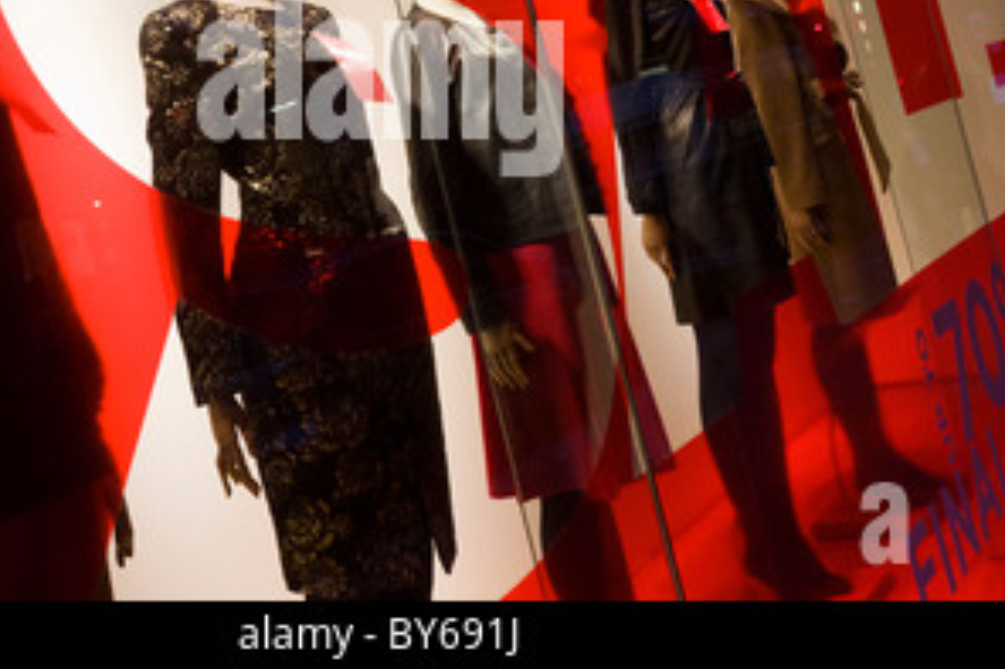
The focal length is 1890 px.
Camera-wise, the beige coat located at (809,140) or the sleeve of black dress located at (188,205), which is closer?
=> the sleeve of black dress
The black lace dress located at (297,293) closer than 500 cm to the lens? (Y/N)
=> Y
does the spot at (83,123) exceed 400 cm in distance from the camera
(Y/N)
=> N
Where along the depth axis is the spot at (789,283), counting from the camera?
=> 393 cm
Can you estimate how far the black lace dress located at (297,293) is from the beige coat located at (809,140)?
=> 168 cm
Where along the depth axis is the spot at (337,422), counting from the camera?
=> 286 cm
